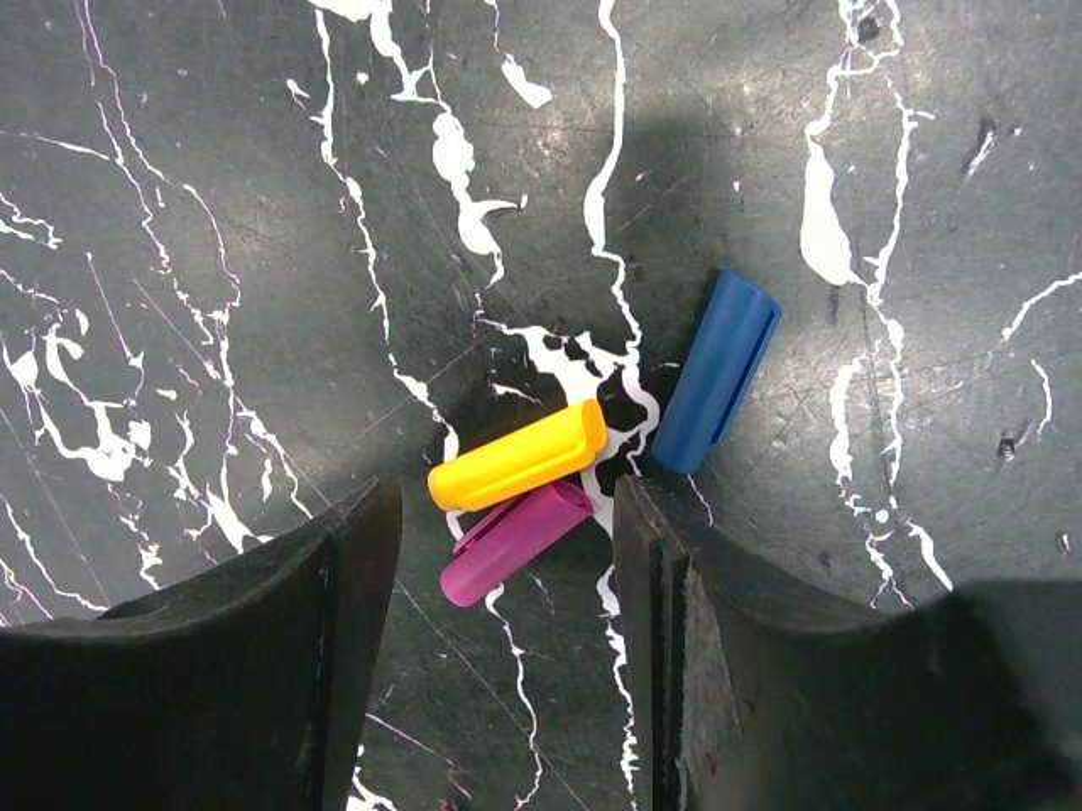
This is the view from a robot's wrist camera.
Since the blue cap at (x=717, y=370) won't move, the yellow cap at (x=516, y=457) must go to the right in the image to meet it.
Shifting the blue cap at (x=717, y=370) onto where the purple cap at (x=516, y=543) is means going, along the camera's axes, 4.1 cm to the left, 3.8 cm down and 2.0 cm forward.
